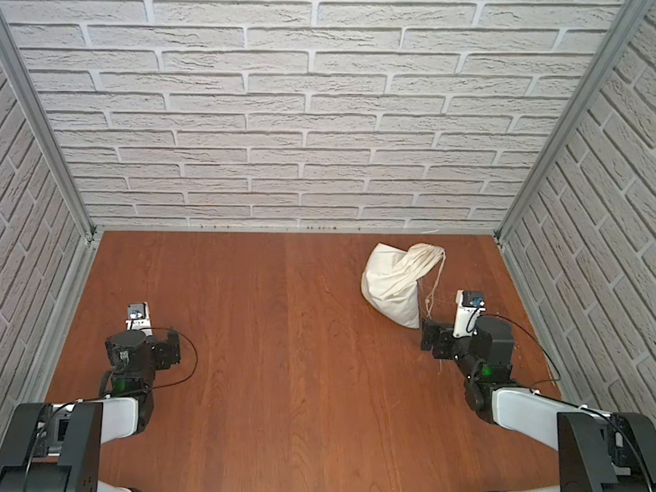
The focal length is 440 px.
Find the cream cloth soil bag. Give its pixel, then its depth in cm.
(390, 282), 96.1 cm
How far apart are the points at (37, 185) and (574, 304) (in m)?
1.253
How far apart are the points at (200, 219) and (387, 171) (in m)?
0.523
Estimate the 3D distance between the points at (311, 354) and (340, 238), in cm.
38.4
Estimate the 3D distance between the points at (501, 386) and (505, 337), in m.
0.078
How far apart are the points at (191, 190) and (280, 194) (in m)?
0.238
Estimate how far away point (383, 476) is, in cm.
83.0
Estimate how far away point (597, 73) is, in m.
0.889
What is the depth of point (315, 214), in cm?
122.6
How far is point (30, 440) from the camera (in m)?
0.467
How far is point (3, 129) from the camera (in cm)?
88.1
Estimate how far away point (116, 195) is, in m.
1.182
